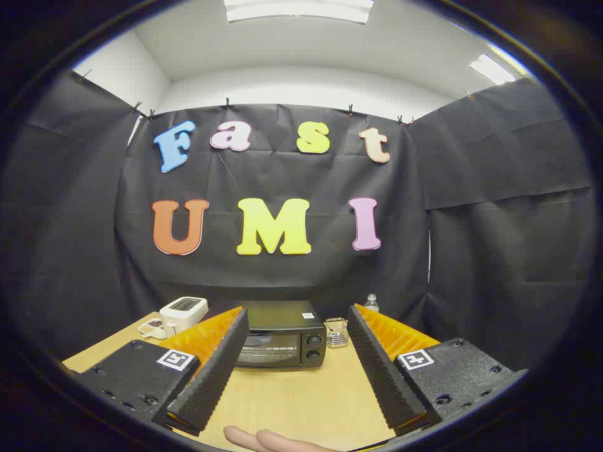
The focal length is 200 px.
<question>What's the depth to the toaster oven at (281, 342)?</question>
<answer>Maybe 42.9 cm.</answer>
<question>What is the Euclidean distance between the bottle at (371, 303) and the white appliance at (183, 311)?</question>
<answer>64.4 cm</answer>
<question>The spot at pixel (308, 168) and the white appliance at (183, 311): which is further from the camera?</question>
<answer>The farther one is the spot at pixel (308, 168).</answer>
